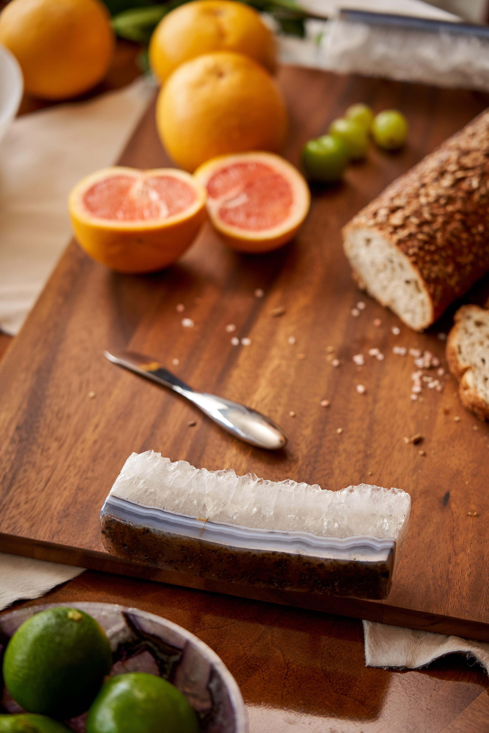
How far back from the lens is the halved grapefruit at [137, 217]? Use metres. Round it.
0.73 m.
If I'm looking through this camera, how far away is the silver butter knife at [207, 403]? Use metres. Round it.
0.68 m.
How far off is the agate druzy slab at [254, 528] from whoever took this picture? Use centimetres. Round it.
57 cm.
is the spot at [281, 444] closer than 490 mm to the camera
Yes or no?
No.
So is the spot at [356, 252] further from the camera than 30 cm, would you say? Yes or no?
Yes.
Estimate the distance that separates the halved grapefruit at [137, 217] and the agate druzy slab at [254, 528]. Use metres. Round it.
0.27 m.
